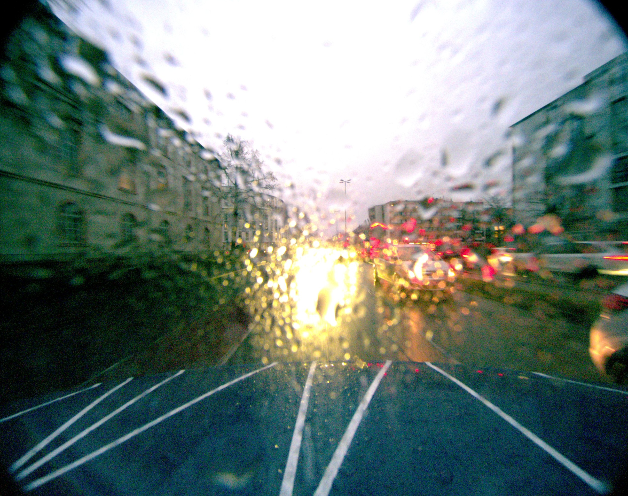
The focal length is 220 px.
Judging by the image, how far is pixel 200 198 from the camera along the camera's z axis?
81.3ft

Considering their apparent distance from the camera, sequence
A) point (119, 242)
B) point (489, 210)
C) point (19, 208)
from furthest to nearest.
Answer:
point (489, 210) > point (119, 242) > point (19, 208)

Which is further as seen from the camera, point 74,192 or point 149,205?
point 149,205

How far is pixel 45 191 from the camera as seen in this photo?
10583 millimetres

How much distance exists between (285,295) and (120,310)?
192 inches

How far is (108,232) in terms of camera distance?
1372 cm

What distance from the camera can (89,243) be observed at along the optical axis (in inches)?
494

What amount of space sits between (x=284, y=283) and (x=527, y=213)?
35.8 m

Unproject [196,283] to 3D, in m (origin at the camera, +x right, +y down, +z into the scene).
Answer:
(-5.83, 1.63, 10.82)

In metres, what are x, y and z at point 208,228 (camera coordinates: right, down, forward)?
(-12.68, -2.66, 26.08)

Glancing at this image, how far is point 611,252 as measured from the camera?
7.93 metres

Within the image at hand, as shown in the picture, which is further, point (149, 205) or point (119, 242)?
point (149, 205)

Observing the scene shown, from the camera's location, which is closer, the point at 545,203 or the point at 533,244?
the point at 545,203

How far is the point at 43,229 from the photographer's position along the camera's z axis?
34.4 ft

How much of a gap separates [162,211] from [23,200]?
28.6 ft

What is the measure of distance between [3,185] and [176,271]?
7446mm

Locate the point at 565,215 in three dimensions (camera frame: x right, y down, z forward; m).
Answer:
(28.58, -3.95, 25.19)

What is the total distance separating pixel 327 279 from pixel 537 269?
9.85 meters

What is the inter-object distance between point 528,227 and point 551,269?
1064 inches

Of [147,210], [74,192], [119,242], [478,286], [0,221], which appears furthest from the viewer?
[147,210]

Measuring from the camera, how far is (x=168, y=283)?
34.7 feet

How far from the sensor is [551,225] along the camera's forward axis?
2243cm

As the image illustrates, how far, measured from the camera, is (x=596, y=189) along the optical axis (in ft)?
73.8
